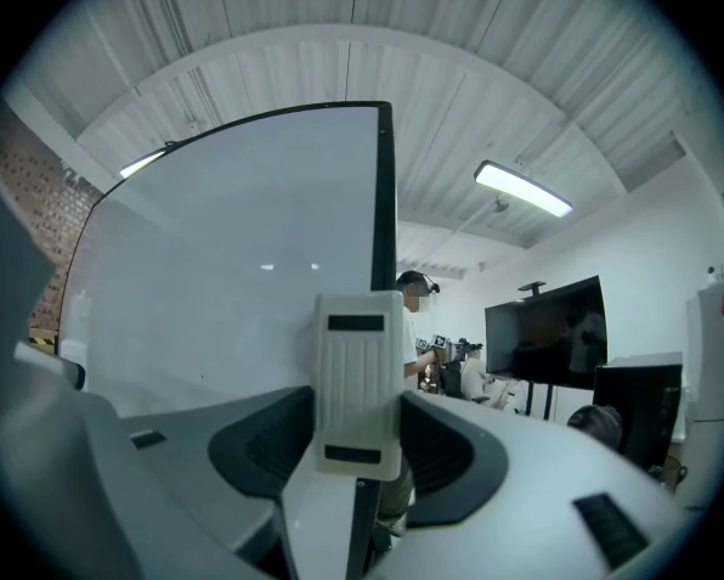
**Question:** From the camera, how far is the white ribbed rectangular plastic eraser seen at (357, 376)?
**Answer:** Close to 9.6 cm.

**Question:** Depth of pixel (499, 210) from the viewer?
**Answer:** Pixel (499, 210) sits about 153.3 cm away.

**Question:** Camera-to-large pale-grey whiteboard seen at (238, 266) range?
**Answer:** Depth: 16.3 cm.

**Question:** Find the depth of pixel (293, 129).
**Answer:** Looks like 22.1 cm.

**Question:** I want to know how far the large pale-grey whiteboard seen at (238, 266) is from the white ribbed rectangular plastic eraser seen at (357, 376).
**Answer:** Best guess: 15.7 cm.

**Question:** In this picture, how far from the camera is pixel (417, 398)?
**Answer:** Looks like 8.8 cm.

